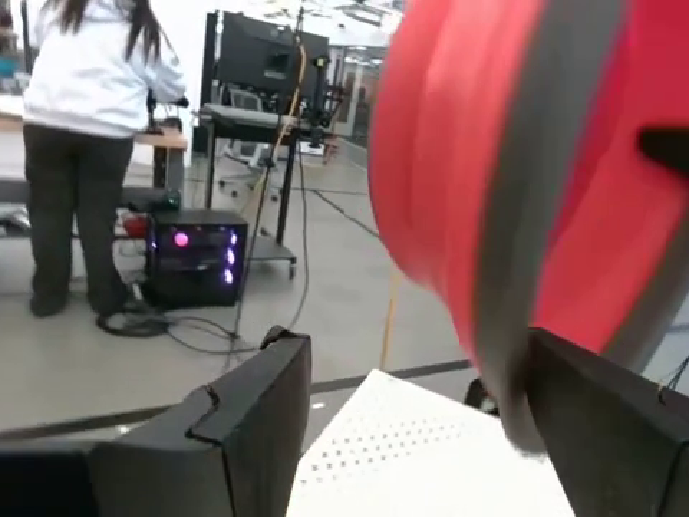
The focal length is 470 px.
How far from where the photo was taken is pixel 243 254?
8.339 feet

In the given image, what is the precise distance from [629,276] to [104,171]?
221.4 centimetres

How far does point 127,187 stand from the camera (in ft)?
7.819

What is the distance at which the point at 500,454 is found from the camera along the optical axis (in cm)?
38.7

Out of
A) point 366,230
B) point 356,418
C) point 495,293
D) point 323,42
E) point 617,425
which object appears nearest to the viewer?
point 617,425

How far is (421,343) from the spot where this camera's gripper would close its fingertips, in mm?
2518

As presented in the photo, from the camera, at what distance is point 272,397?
78mm

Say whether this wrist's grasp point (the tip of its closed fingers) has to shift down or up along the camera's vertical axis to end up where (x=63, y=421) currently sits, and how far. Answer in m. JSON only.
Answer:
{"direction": "down", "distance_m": 0.530}

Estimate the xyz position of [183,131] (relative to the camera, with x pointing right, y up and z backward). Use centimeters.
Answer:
(-92.7, 73.3, -273.9)

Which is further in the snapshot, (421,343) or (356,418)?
(421,343)

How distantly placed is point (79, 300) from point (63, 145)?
80.8 centimetres

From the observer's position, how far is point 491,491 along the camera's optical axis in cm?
34.8

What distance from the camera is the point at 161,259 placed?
2.343 m

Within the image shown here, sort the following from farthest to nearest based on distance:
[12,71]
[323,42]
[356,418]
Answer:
[323,42] → [12,71] → [356,418]

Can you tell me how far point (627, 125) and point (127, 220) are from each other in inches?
107.28

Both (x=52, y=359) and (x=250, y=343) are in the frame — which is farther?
(x=250, y=343)

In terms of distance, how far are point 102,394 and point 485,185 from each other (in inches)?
77.63

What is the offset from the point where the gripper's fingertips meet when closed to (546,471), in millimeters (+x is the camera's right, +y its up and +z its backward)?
(153, -159, -269)

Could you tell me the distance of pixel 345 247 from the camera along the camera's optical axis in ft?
12.595

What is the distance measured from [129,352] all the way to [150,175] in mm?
1332

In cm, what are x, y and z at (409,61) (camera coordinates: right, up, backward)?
(1.7, 5.0, -11.8)

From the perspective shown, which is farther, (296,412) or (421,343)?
(421,343)

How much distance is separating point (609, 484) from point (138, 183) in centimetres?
300.5

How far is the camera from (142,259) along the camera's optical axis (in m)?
2.594

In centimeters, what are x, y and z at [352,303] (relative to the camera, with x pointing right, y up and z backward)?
(5.3, -27.8, -286.0)

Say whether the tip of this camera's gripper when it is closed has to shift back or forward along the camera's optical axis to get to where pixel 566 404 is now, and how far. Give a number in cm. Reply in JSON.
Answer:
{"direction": "back", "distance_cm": 2.6}

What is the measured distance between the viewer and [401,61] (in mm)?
121
